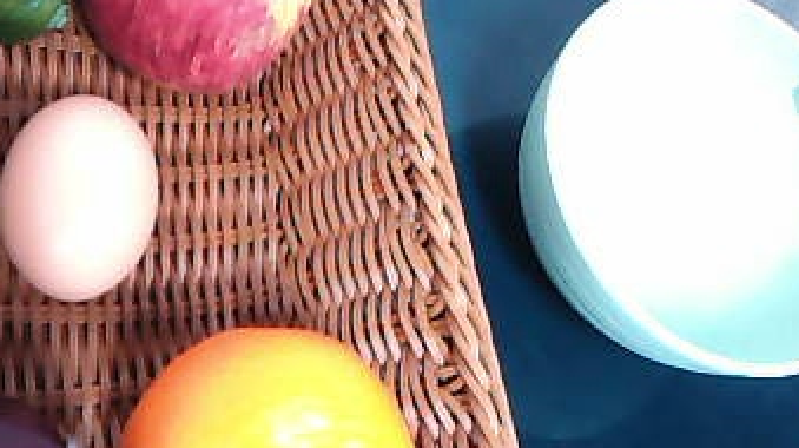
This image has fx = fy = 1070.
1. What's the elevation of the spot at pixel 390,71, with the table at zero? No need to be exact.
It's 2 in up.
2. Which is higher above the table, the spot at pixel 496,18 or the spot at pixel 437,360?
It's the spot at pixel 437,360.
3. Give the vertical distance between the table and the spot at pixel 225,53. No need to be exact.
Its height is 2 in.
